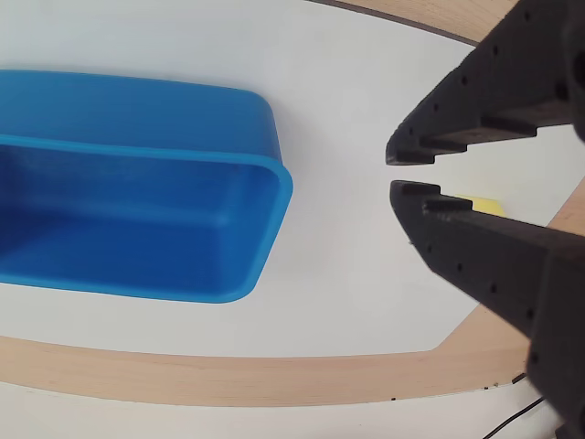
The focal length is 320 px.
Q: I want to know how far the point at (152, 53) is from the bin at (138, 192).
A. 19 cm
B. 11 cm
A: B
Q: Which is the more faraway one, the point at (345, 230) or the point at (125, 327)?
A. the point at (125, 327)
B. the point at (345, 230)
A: A
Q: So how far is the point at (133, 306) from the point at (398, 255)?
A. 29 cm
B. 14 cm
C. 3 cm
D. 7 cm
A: A
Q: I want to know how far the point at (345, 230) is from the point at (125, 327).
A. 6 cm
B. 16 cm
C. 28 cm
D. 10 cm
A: C
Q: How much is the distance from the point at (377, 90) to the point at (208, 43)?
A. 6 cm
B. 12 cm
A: B
